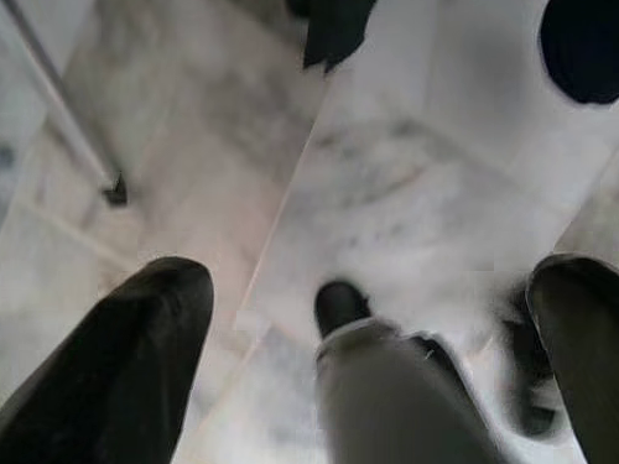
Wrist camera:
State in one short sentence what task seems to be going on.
The gripper is held open over the floor, but no specific task is clear.
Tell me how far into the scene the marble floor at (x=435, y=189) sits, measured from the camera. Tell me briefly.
Roughly 24.4 in from the viewpoint.
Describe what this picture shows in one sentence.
A blurry downward view shows a pale, grey-veined stone floor with dark gripper fingers at the left and right edges, a grey shape with a dark rounded tip between them, and a slim pole at the upper left.
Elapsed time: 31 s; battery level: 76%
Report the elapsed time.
31 s
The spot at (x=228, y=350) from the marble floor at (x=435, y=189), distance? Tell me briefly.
roughly 12.8 in
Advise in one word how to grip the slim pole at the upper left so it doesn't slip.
Firmly
